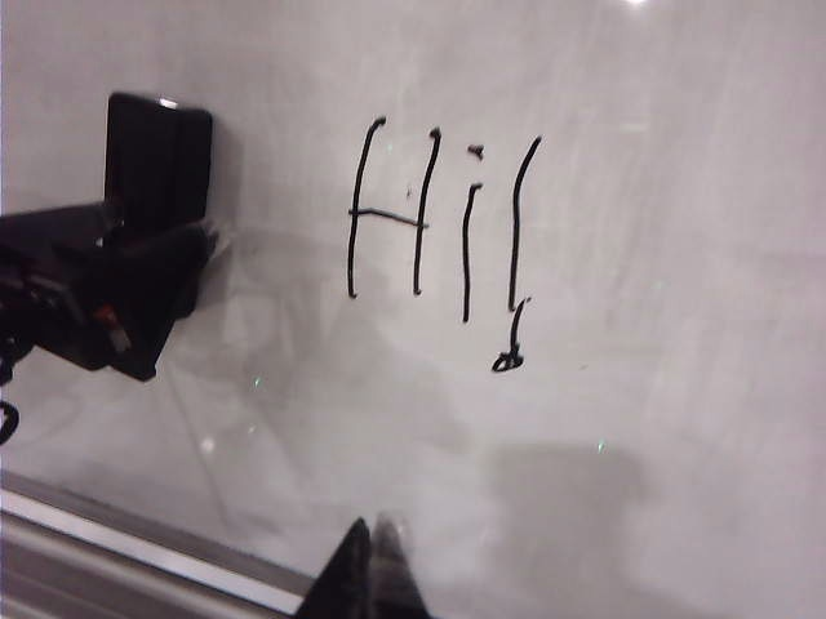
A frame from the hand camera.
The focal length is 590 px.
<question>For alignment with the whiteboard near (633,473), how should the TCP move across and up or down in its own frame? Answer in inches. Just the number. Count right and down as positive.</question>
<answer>(+4.6, +6.1)</answer>
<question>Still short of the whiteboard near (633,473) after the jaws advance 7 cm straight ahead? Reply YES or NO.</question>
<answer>YES</answer>
